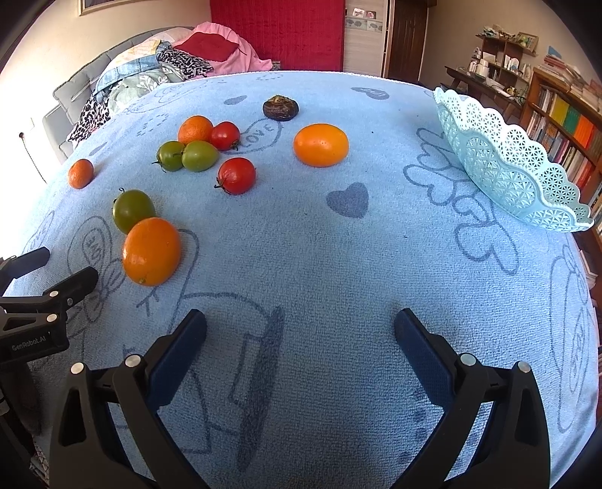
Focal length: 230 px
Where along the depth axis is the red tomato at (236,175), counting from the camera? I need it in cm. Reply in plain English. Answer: Measured from the camera, the red tomato at (236,175) is 15.3 cm away.
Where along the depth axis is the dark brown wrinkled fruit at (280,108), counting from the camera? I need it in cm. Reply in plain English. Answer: Measured from the camera, the dark brown wrinkled fruit at (280,108) is 22.3 cm away.
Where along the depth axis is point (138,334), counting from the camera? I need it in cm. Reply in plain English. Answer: Measured from the camera, point (138,334) is 10.6 cm away.
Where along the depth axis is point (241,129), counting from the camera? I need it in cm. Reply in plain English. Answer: Measured from the camera, point (241,129) is 22.6 cm away.
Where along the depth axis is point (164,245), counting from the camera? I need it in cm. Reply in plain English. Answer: Measured from the camera, point (164,245) is 11.4 cm away.
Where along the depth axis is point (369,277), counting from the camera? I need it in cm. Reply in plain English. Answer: Measured from the camera, point (369,277) is 12.5 cm away.
